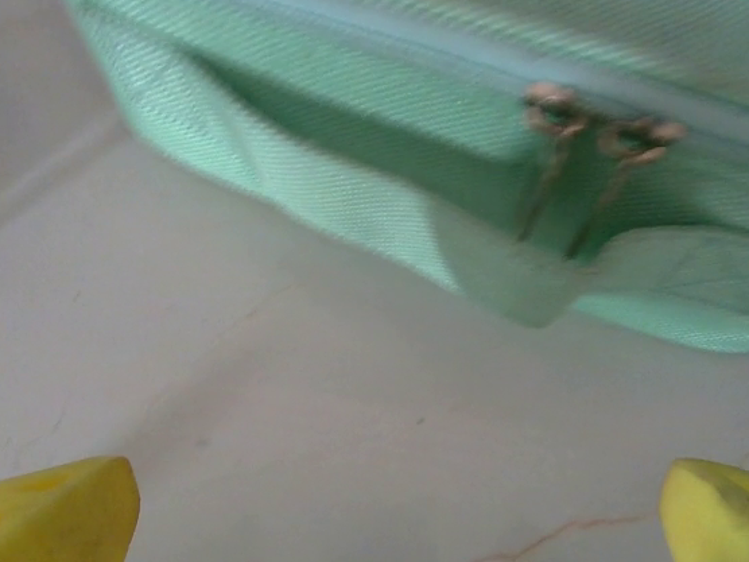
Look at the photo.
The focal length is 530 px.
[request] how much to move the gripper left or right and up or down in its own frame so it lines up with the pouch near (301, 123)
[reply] Left 2.5 centimeters, then up 5.1 centimeters.
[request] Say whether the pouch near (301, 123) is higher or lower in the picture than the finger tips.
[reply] Higher.
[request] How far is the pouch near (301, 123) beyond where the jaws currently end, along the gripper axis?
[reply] 7.2 centimeters.
